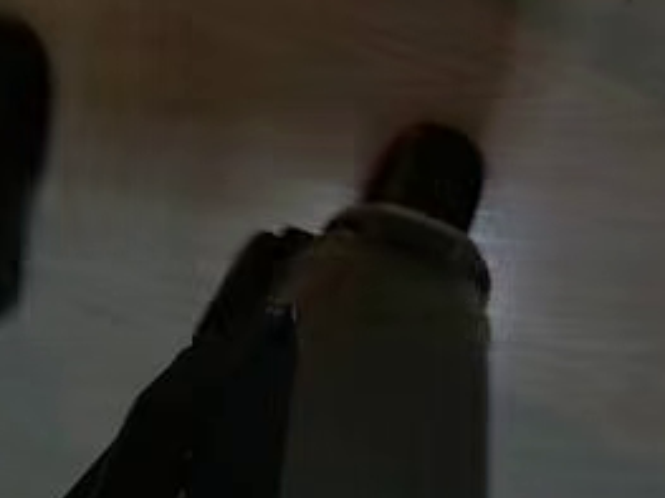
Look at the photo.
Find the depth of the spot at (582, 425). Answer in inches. 24.8 in
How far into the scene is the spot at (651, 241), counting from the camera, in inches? 23.7 in
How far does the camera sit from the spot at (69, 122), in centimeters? 64.2 cm
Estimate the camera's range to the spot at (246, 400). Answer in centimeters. 9.7 cm
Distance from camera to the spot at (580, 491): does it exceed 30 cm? yep
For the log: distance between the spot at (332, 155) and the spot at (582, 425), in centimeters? 22.9 cm
